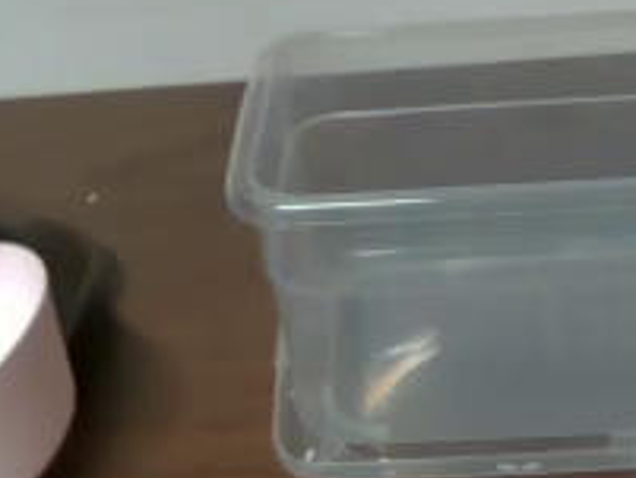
A string stretched from the surface at (226, 4) to the surface at (495, 39) would measure 25.5 centimeters.
Out of the surface at (495, 39) and the surface at (371, 270), closest to the camera is the surface at (371, 270).
Taking depth into account, the surface at (175, 128) and the surface at (371, 270) are 29.5 centimeters apart.
The segment joining the surface at (355, 311) and the surface at (223, 74) has a length of 28.7 centimeters.
